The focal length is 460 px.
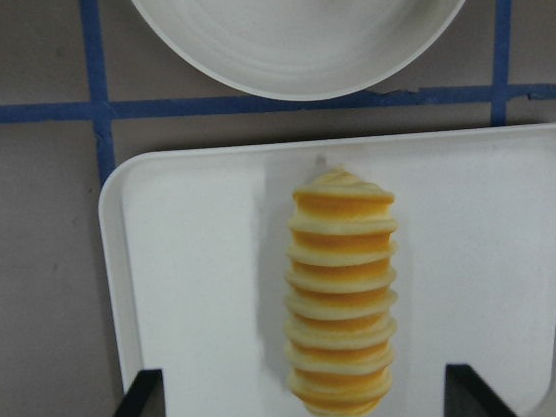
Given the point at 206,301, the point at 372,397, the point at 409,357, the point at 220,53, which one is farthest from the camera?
the point at 409,357

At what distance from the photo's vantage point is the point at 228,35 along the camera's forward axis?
10.01 inches

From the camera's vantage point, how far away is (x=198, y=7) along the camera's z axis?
249mm

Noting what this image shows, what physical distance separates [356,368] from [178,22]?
214mm

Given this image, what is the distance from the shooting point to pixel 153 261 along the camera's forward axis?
0.28m

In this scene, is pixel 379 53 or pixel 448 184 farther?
pixel 448 184

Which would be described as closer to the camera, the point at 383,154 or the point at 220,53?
the point at 220,53

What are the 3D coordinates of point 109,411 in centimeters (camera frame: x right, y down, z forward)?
(-11.2, 13.5, 30.4)

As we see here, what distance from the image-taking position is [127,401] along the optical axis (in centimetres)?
12.3

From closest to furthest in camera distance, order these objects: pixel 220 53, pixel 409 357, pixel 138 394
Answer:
pixel 138 394
pixel 220 53
pixel 409 357

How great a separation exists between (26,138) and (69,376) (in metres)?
0.15

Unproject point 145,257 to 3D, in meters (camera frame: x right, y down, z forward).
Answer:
(-0.081, 0.030, 0.282)

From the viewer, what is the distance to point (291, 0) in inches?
10.06

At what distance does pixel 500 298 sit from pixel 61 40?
31.8 centimetres

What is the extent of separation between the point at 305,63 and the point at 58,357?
238 millimetres

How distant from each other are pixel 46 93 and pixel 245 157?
0.384 ft

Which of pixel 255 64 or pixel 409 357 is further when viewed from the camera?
pixel 409 357

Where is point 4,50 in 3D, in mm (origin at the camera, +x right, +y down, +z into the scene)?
(-149, -86, 248)

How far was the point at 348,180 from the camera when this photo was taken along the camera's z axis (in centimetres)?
26.2

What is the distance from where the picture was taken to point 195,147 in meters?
0.27

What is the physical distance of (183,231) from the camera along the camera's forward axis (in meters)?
0.28

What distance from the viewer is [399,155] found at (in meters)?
0.29

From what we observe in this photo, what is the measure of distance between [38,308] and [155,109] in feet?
0.47
